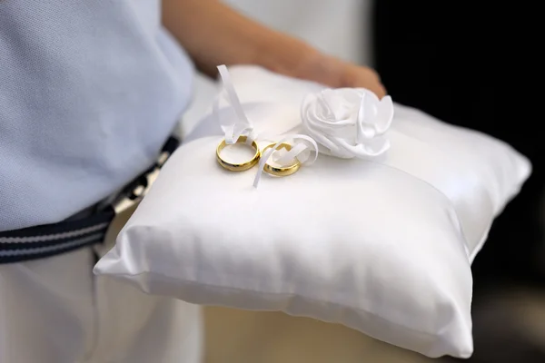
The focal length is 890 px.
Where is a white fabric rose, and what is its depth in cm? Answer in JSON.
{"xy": [348, 122], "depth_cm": 44.9}
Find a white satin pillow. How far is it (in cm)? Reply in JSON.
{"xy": [328, 227], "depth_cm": 42.6}
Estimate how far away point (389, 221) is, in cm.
42.6
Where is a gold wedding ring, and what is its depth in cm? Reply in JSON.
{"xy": [241, 165], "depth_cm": 44.5}
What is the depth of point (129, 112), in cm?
49.1
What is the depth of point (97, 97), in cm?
46.8
